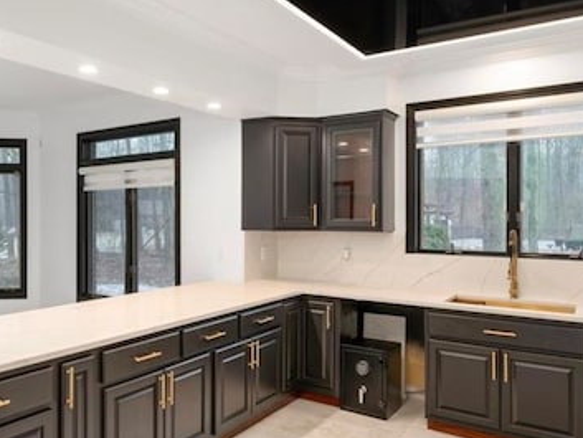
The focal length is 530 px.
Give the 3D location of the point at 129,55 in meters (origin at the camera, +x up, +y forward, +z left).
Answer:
(0.89, 2.83, 0.89)

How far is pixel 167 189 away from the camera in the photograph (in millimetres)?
5010

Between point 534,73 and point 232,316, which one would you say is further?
point 534,73

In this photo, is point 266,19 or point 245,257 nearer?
point 266,19

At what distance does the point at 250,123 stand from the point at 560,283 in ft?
8.26

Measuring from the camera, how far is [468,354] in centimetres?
350

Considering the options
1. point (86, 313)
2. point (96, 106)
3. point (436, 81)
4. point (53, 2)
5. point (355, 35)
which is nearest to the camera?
point (53, 2)

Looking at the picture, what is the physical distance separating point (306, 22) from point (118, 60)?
111cm

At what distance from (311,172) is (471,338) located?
172 centimetres

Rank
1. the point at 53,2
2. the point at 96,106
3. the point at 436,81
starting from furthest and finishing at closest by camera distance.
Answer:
the point at 96,106, the point at 436,81, the point at 53,2

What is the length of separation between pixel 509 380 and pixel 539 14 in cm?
212

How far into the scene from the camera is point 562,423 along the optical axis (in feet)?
10.7

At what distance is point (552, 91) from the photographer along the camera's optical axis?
3.89 metres

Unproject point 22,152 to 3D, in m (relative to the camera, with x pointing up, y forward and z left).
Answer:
(0.77, 5.82, 3.12)

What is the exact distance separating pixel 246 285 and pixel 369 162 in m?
1.36

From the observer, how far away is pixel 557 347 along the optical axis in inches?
129

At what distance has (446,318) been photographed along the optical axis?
11.7 ft

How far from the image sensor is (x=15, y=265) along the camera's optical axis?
580 cm

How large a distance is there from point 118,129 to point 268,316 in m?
2.79

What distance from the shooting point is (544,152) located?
13.1 feet

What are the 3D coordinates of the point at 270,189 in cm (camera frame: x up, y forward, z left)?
(23, 425, 19)

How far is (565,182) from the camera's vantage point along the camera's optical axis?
12.9ft

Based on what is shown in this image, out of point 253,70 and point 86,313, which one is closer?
point 86,313
